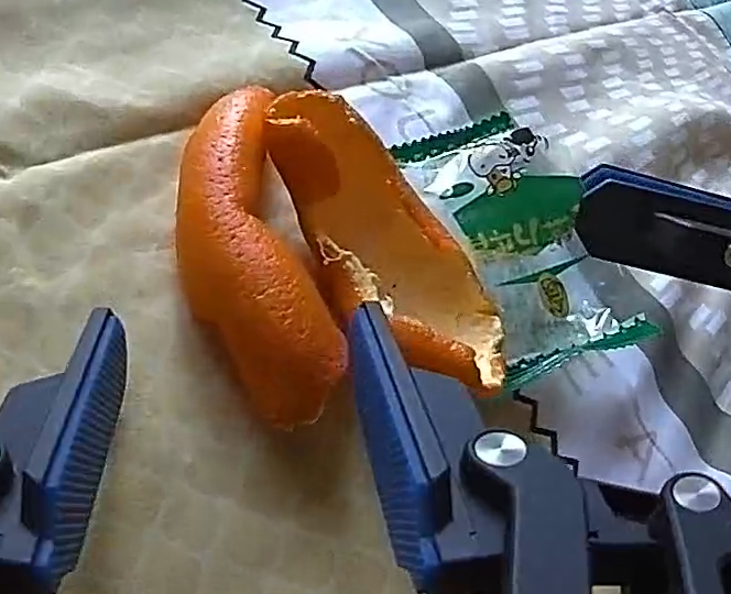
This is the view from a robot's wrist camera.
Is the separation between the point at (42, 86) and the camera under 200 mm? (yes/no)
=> Yes.
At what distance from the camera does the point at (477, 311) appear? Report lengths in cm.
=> About 15.2 cm.
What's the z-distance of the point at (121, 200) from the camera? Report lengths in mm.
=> About 147 mm.
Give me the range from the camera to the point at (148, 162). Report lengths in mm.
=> About 156 mm.
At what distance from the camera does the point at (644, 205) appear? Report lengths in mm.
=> About 153 mm.
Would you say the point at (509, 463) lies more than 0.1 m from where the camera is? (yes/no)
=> No.
